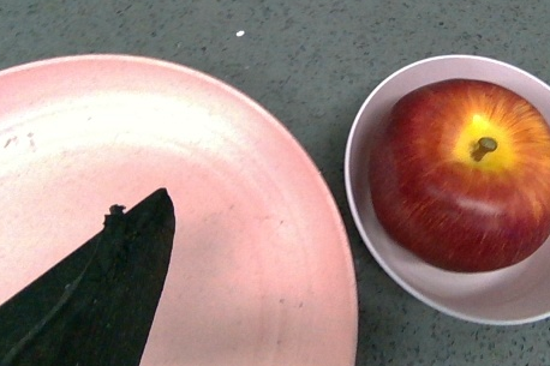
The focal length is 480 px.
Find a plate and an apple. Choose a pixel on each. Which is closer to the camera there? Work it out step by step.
Plate: pixel (55, 141), depth ≈ 22.6 cm
Apple: pixel (466, 179), depth ≈ 17.3 cm
Compare the depths: 17.3 < 22.6
Answer: apple
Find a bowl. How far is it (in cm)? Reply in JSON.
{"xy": [531, 291], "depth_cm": 19.7}
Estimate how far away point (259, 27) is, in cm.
27.8
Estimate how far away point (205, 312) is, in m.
0.204
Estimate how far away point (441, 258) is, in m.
0.181
